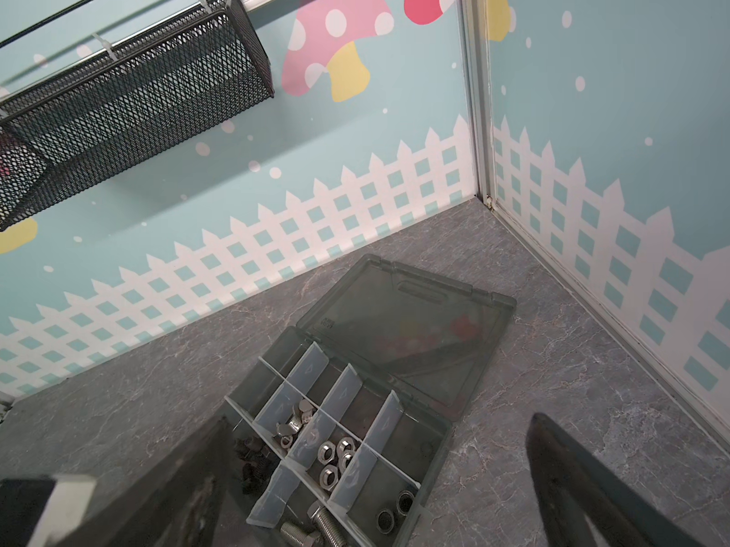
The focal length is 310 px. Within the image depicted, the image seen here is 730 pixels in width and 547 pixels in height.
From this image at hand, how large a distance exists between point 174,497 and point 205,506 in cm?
1.7

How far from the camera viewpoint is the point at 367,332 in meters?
0.51

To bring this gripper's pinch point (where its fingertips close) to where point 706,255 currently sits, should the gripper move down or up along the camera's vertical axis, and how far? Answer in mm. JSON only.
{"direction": "up", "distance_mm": 63}

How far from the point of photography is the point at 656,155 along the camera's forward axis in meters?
0.28

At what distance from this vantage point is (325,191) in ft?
2.02

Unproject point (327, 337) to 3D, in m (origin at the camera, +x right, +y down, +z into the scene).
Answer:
(-0.061, 0.099, 0.519)

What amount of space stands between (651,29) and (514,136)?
0.870 ft

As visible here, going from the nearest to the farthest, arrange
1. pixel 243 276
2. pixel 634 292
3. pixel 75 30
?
pixel 634 292
pixel 75 30
pixel 243 276

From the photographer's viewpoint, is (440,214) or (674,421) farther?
(440,214)

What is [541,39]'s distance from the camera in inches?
14.23

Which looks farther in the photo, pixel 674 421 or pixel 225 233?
pixel 225 233

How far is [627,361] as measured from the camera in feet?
1.16

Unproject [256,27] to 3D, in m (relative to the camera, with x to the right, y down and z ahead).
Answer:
(-0.159, -0.340, 0.446)

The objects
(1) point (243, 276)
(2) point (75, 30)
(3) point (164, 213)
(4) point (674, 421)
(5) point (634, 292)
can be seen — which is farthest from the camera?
(1) point (243, 276)

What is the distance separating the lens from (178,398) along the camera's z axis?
567mm

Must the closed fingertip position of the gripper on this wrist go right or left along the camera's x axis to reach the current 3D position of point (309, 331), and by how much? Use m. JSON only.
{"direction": "left", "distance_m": 0.098}

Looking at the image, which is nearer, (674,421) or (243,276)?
(674,421)

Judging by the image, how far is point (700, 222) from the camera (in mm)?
263

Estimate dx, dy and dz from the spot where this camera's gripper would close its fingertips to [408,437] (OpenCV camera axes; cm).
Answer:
(5.1, 14.3, 28.9)

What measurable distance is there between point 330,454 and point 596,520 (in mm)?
392

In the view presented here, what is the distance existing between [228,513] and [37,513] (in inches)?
10.78

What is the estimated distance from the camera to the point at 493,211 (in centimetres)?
66.3

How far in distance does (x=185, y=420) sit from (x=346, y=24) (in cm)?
64.7

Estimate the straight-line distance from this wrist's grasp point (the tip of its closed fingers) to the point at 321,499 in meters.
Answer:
0.29

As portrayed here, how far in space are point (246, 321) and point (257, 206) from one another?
0.712ft

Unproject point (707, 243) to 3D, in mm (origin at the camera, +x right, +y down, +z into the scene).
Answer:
(315, -26, 264)

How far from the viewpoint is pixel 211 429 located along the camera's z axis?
90 millimetres
